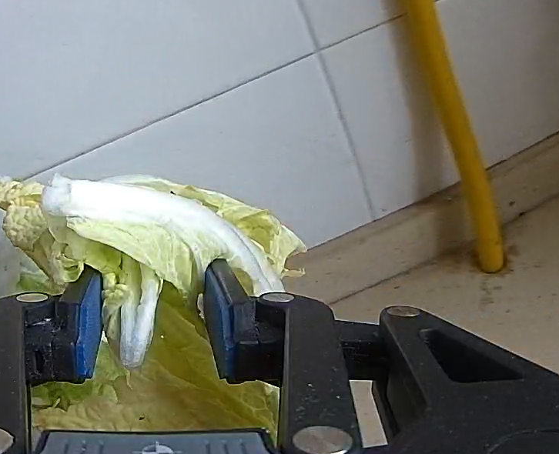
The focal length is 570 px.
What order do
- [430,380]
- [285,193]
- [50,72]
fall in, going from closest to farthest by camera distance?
[430,380], [50,72], [285,193]

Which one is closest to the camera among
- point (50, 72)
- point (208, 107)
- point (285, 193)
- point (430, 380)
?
point (430, 380)

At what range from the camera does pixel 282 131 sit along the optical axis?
34.0cm

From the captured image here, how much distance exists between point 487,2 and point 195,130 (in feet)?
0.642

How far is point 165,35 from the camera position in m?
0.292

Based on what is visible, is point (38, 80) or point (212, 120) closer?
point (38, 80)

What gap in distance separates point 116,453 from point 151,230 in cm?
7.4

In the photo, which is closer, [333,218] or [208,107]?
[208,107]

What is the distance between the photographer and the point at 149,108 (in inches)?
12.38

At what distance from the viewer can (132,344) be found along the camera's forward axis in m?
0.122

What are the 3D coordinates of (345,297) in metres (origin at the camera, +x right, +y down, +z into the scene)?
(0.047, 0.049, 0.401)

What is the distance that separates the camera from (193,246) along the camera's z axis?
5.15 inches

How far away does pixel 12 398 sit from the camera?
0.209 feet

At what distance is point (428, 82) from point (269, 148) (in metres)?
0.104

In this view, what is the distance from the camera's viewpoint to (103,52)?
0.952ft

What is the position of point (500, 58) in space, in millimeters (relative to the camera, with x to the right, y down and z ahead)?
(146, -101, 341)

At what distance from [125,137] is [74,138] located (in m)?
0.030

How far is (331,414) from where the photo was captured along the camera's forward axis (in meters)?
0.069

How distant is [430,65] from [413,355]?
268 millimetres

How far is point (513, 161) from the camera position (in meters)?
0.382

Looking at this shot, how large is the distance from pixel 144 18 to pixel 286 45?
80 millimetres

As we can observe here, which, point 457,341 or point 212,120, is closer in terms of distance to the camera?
point 457,341

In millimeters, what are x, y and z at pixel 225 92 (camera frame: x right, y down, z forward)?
(-30, -76, 319)
